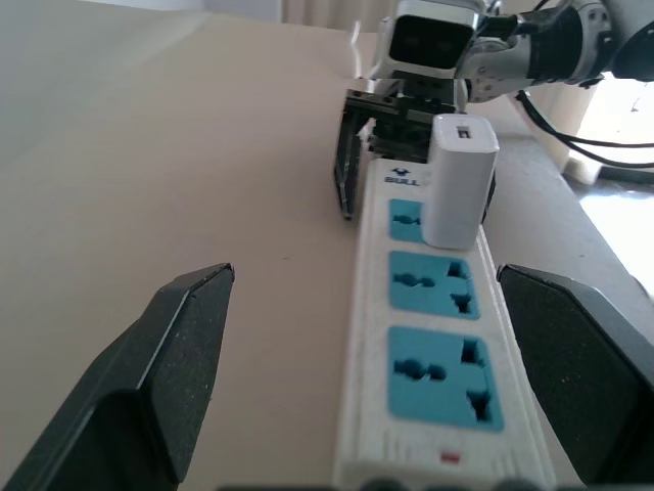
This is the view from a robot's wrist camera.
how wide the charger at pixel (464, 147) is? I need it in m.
Approximately 0.023 m
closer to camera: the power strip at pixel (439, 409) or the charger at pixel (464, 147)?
The power strip
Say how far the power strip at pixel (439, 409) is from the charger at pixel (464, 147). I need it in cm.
Approximately 9.2 cm
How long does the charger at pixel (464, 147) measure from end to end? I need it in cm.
Approximately 5.6 cm
